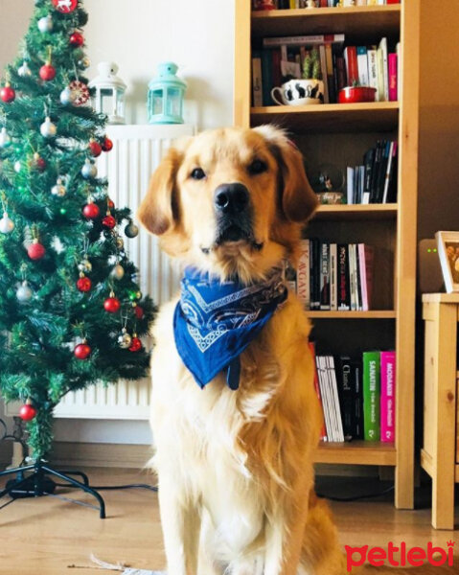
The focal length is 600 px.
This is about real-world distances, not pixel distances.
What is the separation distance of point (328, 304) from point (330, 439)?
46cm

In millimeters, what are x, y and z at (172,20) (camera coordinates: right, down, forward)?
(-222, -1048, 2344)

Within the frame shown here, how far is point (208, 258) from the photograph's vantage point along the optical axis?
1.21 m

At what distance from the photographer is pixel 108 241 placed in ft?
6.29

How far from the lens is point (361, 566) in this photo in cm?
137

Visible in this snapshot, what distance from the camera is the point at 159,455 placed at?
3.76 ft

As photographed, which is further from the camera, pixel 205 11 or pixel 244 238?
pixel 205 11

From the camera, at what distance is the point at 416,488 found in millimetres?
2102

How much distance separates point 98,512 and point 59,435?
600 millimetres

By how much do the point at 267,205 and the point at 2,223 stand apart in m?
0.93

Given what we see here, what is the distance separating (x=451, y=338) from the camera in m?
1.74

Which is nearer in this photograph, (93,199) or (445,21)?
(93,199)

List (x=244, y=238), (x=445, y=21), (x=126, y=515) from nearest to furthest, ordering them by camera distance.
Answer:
(x=244, y=238), (x=126, y=515), (x=445, y=21)

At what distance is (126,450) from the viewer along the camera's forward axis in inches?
93.7

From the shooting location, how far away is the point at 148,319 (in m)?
2.06

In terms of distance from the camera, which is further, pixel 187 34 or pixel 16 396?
pixel 187 34

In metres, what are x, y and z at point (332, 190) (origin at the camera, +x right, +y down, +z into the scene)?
(0.36, -0.34, 2.12)

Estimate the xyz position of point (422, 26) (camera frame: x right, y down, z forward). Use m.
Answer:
(0.71, -0.96, 2.21)

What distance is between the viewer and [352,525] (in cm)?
178

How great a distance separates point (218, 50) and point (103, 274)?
1.03 meters

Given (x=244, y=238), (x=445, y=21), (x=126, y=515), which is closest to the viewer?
(x=244, y=238)

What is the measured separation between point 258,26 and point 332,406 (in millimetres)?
1327

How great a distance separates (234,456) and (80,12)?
150cm
